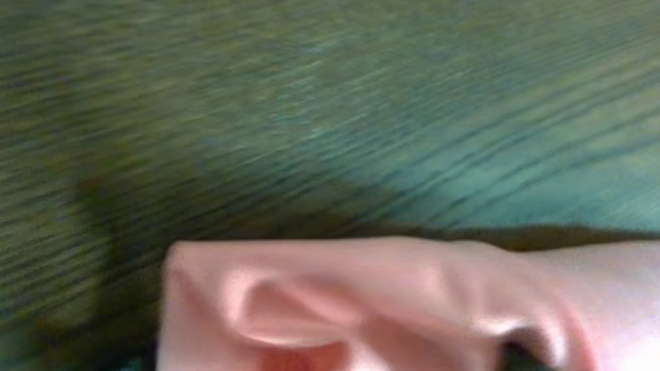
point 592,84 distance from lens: 16 cm
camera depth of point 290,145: 11 cm
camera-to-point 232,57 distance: 10 cm
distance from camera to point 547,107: 15 cm
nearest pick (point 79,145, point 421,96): point 79,145
